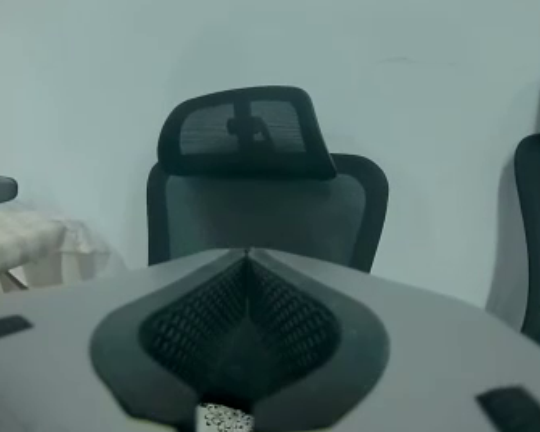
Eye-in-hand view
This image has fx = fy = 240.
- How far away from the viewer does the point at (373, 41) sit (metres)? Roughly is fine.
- 0.41 m
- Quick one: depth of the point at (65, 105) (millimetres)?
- 686 mm
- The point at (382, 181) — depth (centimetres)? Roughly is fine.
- 41 cm
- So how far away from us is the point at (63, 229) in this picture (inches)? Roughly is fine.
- 26 in
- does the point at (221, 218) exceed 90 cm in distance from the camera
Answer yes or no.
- no
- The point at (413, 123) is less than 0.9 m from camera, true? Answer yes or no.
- yes
